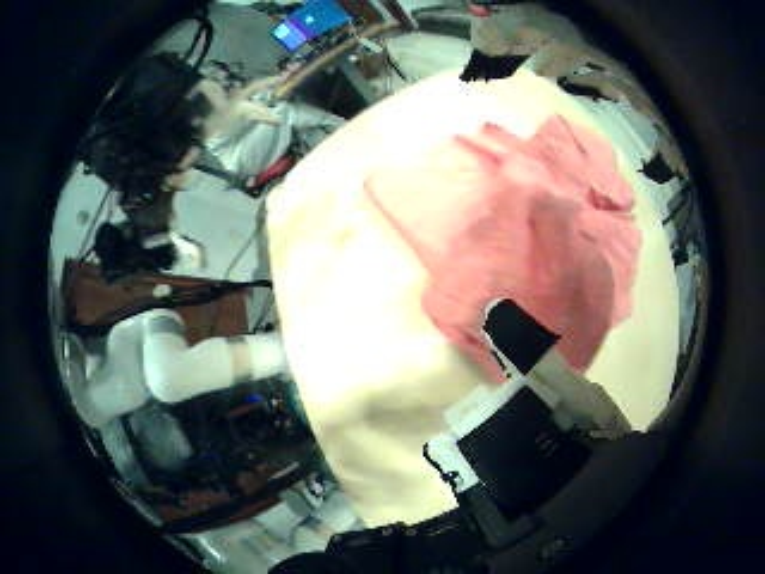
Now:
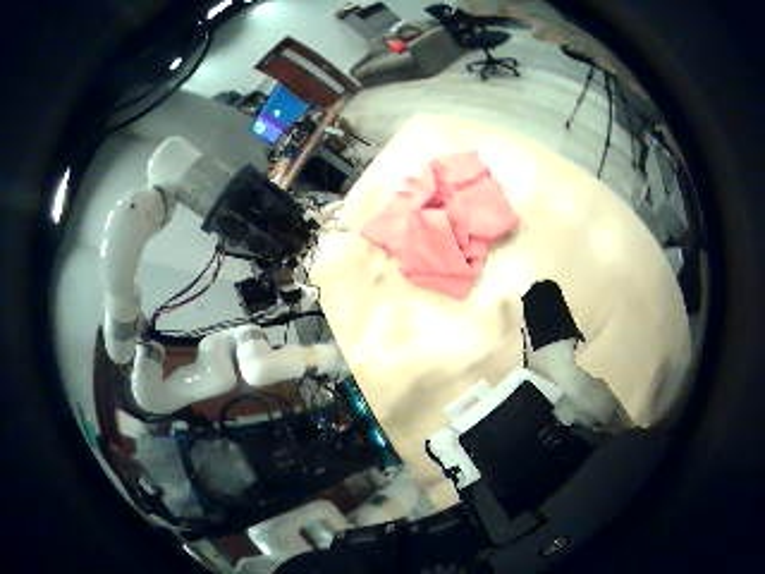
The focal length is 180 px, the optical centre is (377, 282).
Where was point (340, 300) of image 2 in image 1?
[298, 279]
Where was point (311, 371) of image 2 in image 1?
[242, 379]
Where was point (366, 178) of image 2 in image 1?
[400, 96]
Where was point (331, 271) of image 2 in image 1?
[295, 225]
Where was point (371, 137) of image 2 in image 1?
[409, 73]
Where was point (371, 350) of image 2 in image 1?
[328, 379]
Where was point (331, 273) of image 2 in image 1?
[294, 229]
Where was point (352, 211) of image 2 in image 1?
[358, 137]
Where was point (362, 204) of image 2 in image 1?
[378, 130]
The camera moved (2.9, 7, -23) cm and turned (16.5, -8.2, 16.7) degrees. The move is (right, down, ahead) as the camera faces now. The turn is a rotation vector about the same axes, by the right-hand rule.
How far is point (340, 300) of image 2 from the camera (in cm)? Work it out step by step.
Same point in image 1: (298, 279)
Lens distortion: small
With the camera's turn undone = (298, 279) rotated by (-16.5, 8.2, -16.7) degrees = (334, 350)
Disparity in y = 350 - 300 = 50 px
Pixels from centre = 350 - 282 = 68 px
Depth = (focal length * move down - pixels from centre * move ahead) / disparity = (180 * 7 - 68 * (-23)) / 50 = (1260 - (-1564)) / 50 = 2824 / 50 = 56.5 cm
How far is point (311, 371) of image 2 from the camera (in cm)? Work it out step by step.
Same point in image 1: (242, 379)
Lens distortion: too large to triangulate
Depth ~ 45.4 cm
